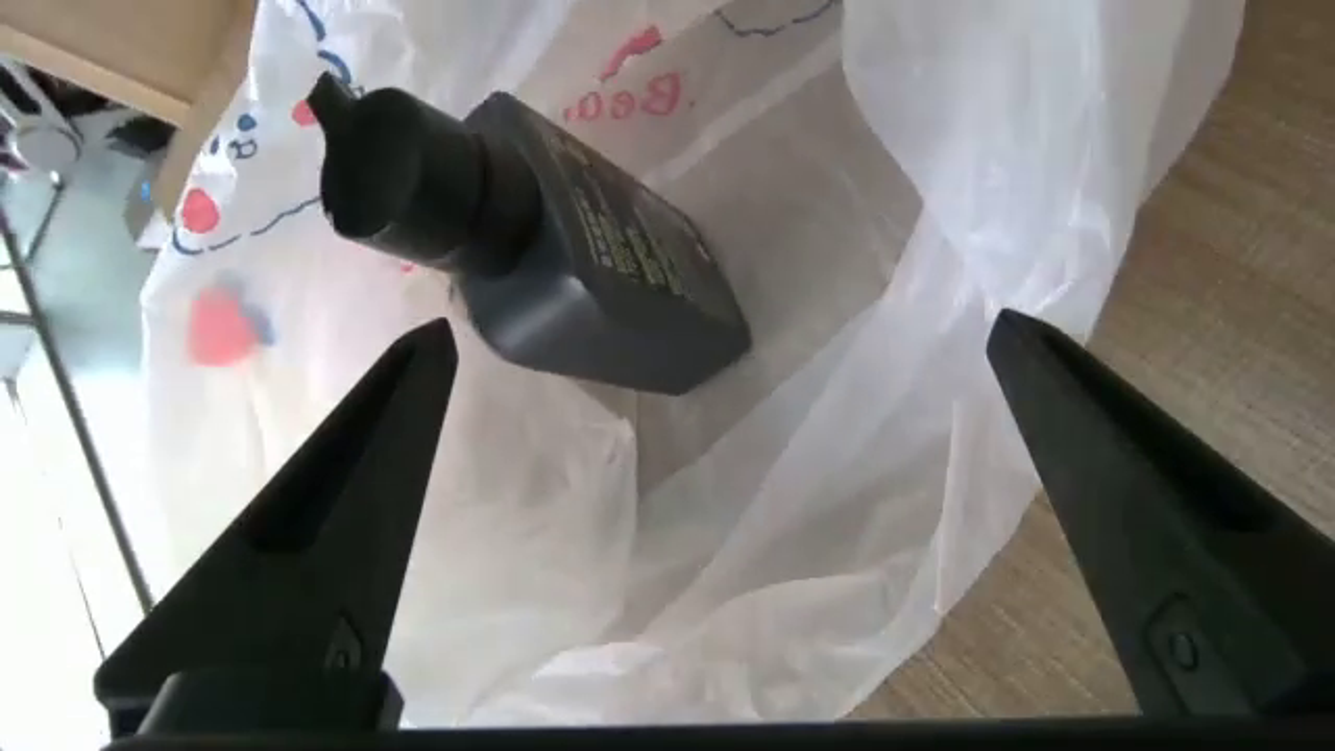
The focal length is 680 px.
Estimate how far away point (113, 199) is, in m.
2.038
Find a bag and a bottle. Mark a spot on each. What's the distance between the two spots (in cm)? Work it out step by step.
Bag: at (697, 570), depth ~ 20.4 cm
Bottle: at (480, 197), depth ~ 14.0 cm
Offset in the image plane ~ 10.7 cm
Depth offset = 20.4 - 14.0 = 6.4 cm
Straight-line distance = sqrt(offset in the image plane**2 + depth offset**2) = sqrt(10.7**2 + 6.4**2) = 12.5 cm
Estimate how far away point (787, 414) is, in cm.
20.5
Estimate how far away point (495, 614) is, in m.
0.217
